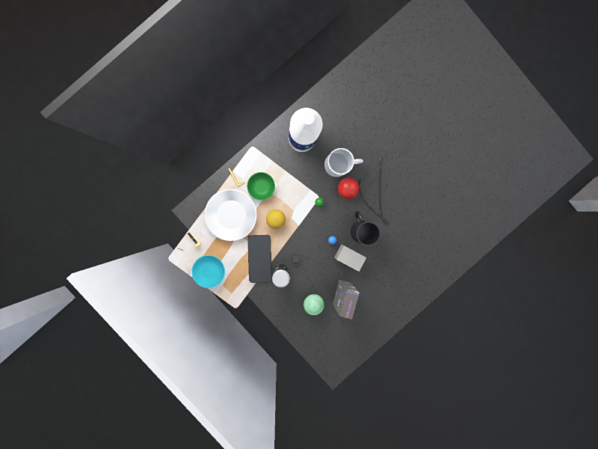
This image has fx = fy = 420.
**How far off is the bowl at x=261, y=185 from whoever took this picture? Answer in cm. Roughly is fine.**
The bowl at x=261, y=185 sits about 138 centimeters away.

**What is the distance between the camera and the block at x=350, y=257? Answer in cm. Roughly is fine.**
Estimated at 135 centimeters.

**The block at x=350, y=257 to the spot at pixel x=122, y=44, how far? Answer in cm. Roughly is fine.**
86 centimeters or so.

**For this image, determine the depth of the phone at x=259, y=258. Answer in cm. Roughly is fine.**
Close to 138 centimeters.

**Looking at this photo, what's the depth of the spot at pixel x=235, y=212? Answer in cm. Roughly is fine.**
Looks like 138 centimeters.

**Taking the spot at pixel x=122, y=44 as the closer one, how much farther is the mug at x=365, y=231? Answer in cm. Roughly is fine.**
38 centimeters more distance.

